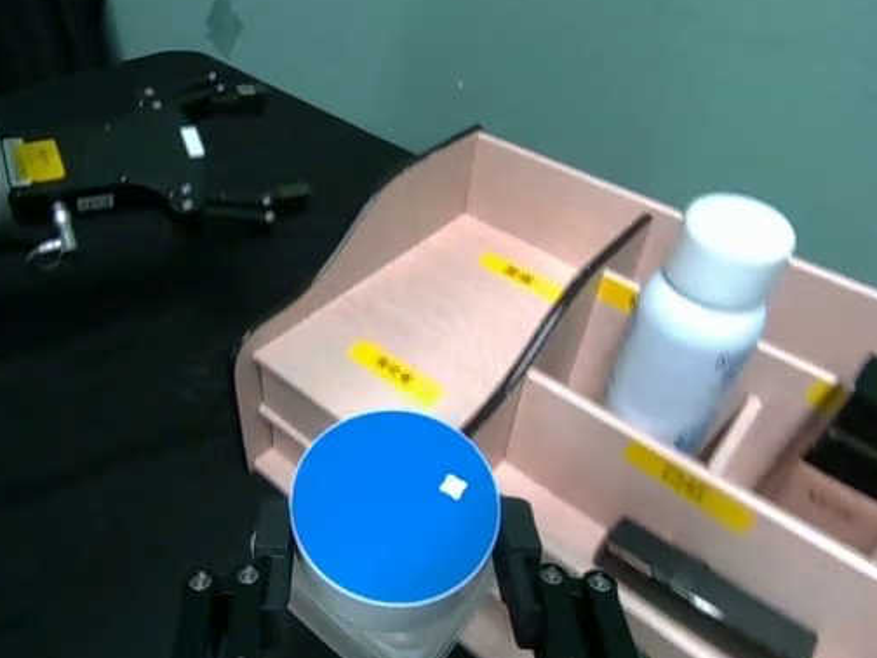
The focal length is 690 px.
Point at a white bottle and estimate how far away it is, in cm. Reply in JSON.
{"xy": [698, 324], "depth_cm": 23.3}
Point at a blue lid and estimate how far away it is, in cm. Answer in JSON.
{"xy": [395, 495], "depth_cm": 15.1}
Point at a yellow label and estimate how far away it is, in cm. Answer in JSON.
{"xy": [721, 507], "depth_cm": 25.0}
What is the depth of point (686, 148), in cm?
47.3
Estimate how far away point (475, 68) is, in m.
0.56
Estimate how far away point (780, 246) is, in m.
0.22
